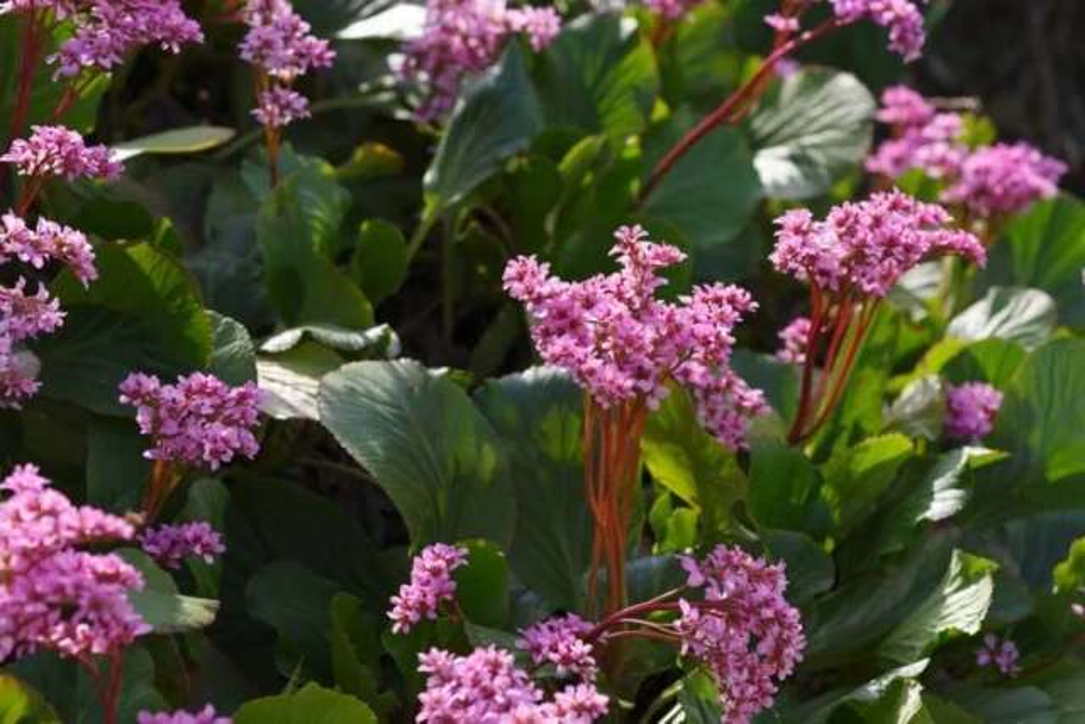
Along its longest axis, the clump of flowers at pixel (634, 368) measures 19 cm.
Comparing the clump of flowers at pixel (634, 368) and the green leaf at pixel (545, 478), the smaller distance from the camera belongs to the clump of flowers.
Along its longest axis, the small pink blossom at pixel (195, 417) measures 7 cm.
